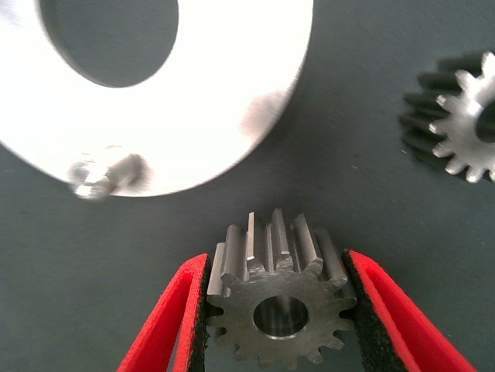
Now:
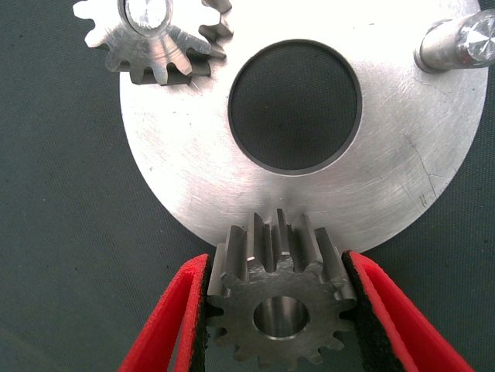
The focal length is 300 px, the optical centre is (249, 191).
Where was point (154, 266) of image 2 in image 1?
[11, 213]
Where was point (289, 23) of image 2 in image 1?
out of view
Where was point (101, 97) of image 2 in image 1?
out of view
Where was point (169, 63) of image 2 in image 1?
out of view
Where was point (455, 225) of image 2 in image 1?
[319, 137]
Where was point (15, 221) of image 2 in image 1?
out of view
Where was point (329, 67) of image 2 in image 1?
out of view
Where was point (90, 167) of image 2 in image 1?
out of view
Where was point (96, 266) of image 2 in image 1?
out of view
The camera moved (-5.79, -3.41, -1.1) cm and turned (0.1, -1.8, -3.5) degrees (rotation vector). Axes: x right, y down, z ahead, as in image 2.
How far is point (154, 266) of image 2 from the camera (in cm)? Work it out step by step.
Match in image 1: (11, 213)
Lens distortion: small
With the camera's turn undone = (11, 213) rotated by (-0.1, 1.8, 3.5) degrees = (25, 199)
Parallax in x = 25 - 154 = -129 px
Pixels from centre = 25 - 249 = -224 px
Depth = (focal length * move right - pixels from centre * move ahead) / parallax = (300 * (-5.79) - (-224) * (-1.1)) / (-129) = (-1737 - 246.4) / (-129) = -1983.4 / (-129) = 15.4 cm
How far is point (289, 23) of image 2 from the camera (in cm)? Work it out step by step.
Match in image 1: out of view, so can't triangulate
Estimated depth ≈ 10.4 cm
